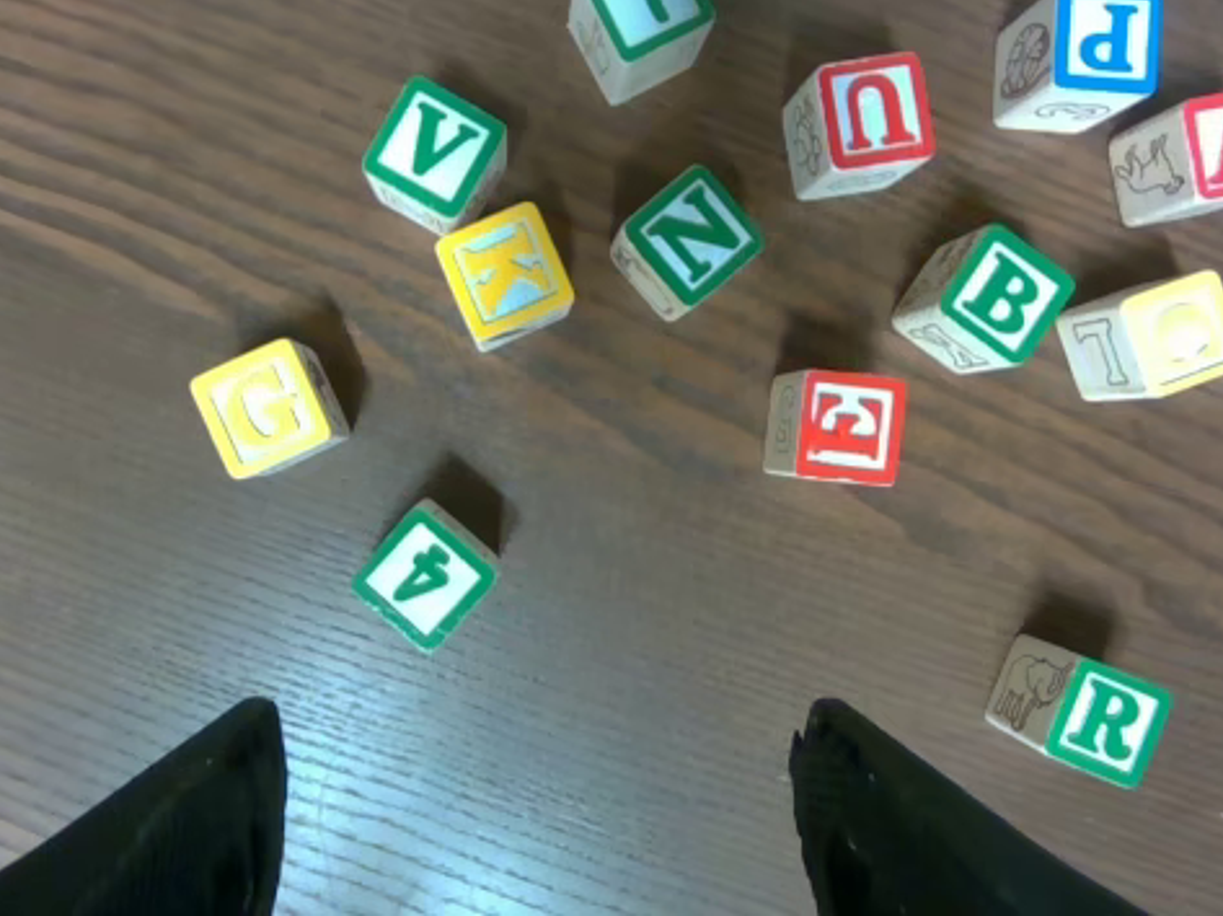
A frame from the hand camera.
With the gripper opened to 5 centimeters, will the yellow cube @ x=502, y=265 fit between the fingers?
Yep.
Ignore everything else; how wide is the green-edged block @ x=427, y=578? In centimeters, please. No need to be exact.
3 centimeters.
